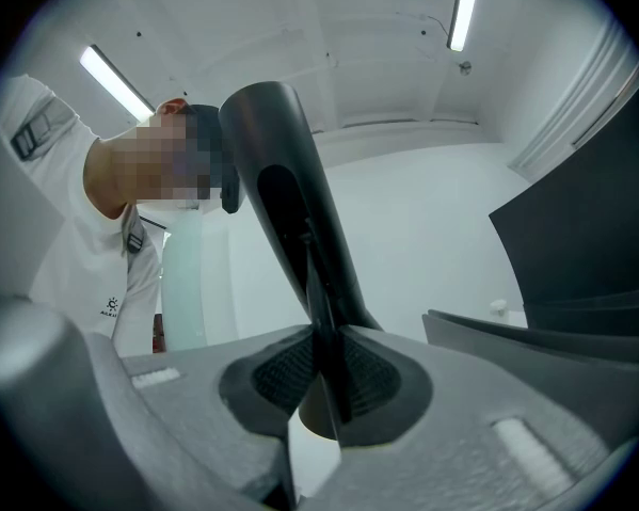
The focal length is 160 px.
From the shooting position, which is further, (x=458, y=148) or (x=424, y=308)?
(x=458, y=148)

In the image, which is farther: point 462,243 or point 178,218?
point 178,218

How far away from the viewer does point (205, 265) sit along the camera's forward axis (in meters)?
1.758

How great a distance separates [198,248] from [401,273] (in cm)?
184.4

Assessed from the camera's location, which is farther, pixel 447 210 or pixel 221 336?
pixel 221 336

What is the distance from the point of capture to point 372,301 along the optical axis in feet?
4.220

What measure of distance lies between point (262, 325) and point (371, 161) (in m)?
2.072

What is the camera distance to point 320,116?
6.128 feet

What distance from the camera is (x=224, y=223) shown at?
71.83 inches

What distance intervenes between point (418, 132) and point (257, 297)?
2995mm

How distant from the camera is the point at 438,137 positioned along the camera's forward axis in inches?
65.27

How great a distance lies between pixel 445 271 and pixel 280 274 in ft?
4.982

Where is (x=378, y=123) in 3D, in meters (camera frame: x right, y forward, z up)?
(0.864, 1.884, 1.967)

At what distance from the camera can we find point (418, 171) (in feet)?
4.734

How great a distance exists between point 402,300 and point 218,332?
1.873 metres

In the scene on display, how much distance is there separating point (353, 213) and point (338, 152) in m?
1.049

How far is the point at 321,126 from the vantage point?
2.021 meters

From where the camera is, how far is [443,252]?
4.035 ft

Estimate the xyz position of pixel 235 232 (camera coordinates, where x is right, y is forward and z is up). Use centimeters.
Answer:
(-98.6, 175.8, 26.7)

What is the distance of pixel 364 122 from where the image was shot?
1909 mm

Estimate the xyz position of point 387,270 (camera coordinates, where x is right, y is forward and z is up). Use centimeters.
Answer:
(58.3, 131.1, -13.1)
